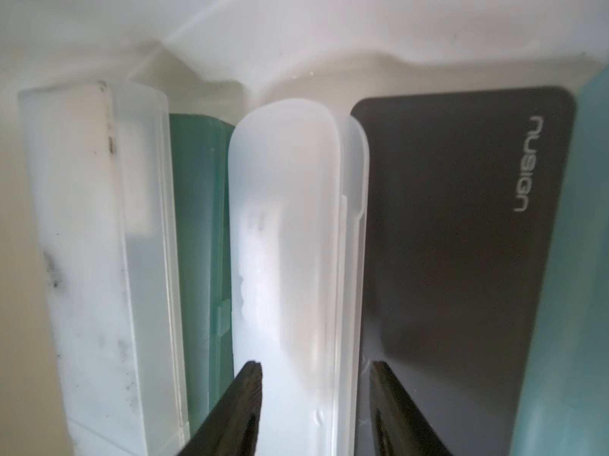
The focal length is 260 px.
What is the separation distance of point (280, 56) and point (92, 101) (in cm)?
8.5

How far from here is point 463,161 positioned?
0.09 meters

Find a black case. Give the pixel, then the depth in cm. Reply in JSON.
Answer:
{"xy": [452, 236], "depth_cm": 9.3}

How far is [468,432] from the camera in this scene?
101 millimetres

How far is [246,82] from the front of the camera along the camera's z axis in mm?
139

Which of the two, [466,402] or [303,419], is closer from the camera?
[466,402]

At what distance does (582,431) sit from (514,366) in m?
0.03

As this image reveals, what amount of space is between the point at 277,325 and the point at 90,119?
121mm

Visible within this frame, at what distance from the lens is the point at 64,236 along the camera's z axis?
0.451 feet

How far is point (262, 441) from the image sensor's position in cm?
13.5

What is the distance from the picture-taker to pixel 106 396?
0.14 metres

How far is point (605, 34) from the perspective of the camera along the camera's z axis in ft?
0.27

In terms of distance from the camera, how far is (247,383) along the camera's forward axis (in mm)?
82

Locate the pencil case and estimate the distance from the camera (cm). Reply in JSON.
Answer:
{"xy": [285, 236], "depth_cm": 11.4}

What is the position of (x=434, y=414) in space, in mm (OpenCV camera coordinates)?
(54, 72, 104)

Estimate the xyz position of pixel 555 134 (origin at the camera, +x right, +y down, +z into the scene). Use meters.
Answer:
(0.079, -0.027, 0.079)

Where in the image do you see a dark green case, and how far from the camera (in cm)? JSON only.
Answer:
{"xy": [199, 217], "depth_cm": 13.7}

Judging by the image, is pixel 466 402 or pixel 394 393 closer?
pixel 394 393

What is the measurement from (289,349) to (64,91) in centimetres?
15.2

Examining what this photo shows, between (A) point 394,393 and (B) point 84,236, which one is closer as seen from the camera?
(A) point 394,393
